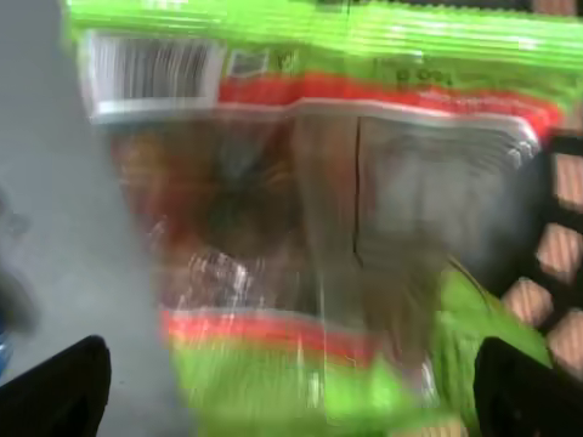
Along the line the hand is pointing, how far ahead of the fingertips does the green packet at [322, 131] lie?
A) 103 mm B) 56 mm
B) 56 mm
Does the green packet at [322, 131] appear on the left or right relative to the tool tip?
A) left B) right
B) right
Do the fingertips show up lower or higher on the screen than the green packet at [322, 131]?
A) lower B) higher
A) lower
